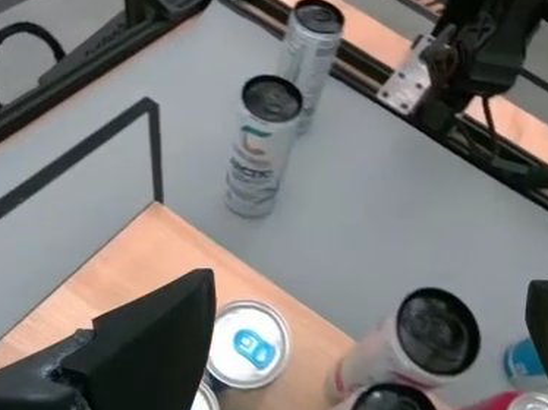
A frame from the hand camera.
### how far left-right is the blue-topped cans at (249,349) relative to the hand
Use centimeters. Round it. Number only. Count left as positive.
+5

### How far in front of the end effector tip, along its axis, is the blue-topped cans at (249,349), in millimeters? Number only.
128

